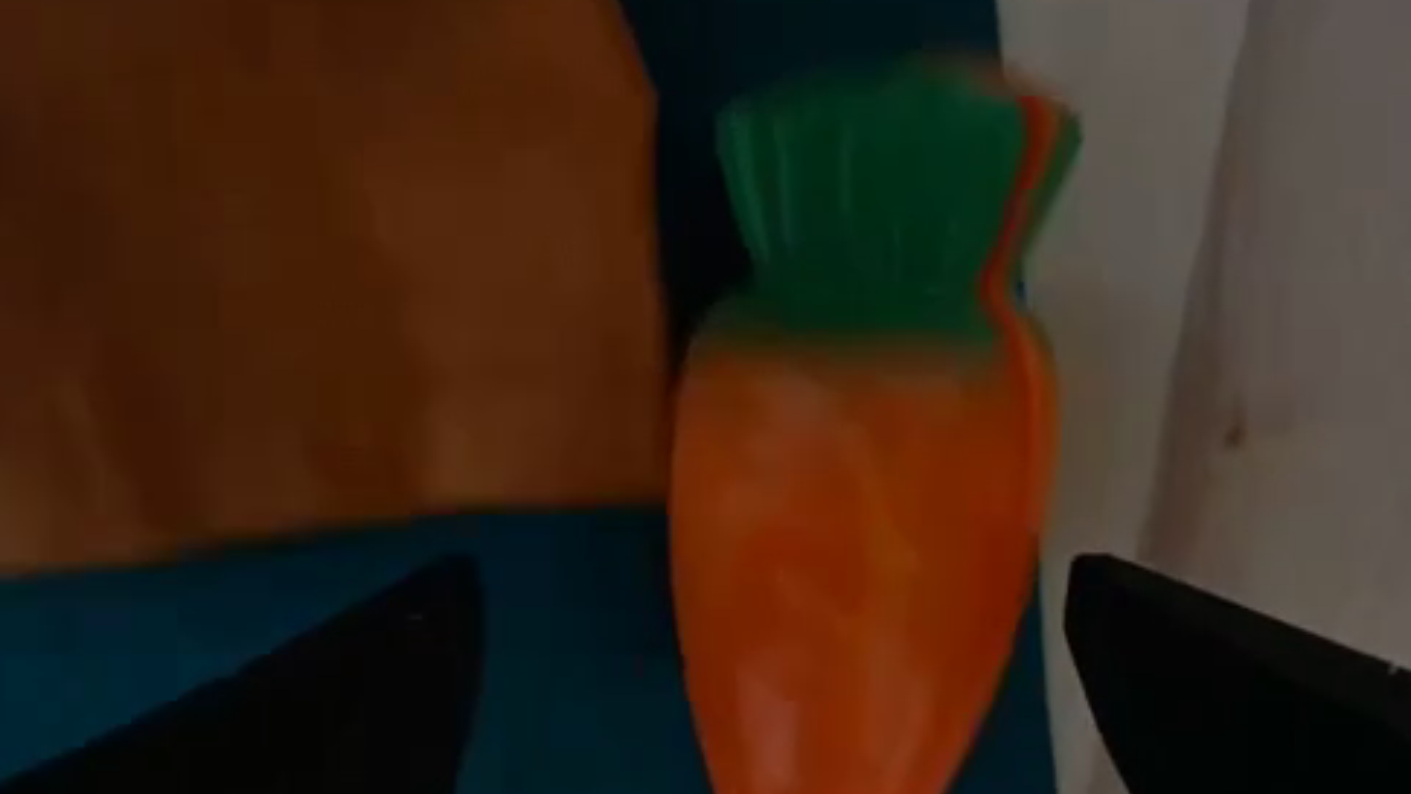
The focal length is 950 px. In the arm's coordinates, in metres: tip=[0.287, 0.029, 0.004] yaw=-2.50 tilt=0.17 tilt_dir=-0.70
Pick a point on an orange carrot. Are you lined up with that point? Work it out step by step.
Orange carrot: at (859, 609)
Where the gripper would land: (783, 607)
Offset right in the picture ~ 0.007 m
Offset up in the picture ~ 0.007 m
Picture right, in the arm's axes = (cos(yaw), sin(yaw)) = (cos(-2.50), sin(-2.50)) = (-0.801, -0.598)
Picture up, in the arm's axes = (-sin(yaw), cos(yaw)) = (0.598, -0.801)
Move = offset right * picture right + offset up * picture up = 0.007 * (-0.801, -0.598) + 0.007 * (0.598, -0.801) = (-0.001, -0.010) m
New position = tip + move = (0.287, 0.029) + (-0.001, -0.010) = (0.286, 0.019) m
Distance to move = sqrt((-0.001)**2 + (-0.010)**2) = 0.010 m
Lined up (within 0.02 m)? 0.010 < 0.02, so yes
